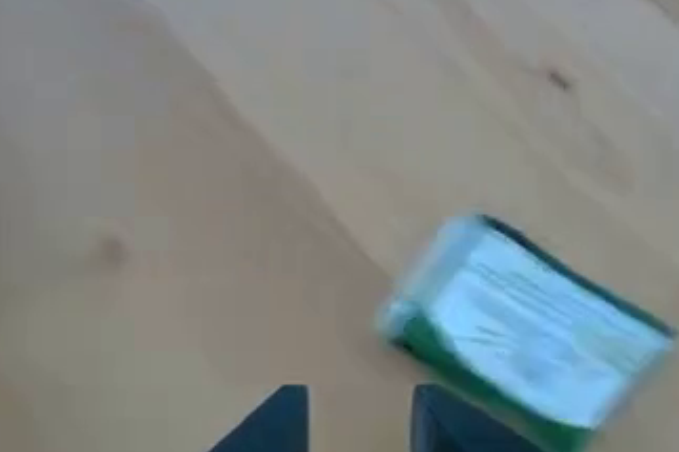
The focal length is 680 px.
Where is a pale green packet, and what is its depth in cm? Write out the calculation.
Position in the image: (524, 333)
Edge pixels: (421, 259), (621, 398)
Span in the image = sqrt((621 - 421)^2 + (398 - 259)^2) = 244 px
Real span: about 5.3 cm
Distance from the camera = focal length * real span / span in the image = 680 * 5.3 / 244 = 14.8 cm
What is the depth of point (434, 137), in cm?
17.3
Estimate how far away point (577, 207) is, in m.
0.16
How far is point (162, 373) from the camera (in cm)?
17.3
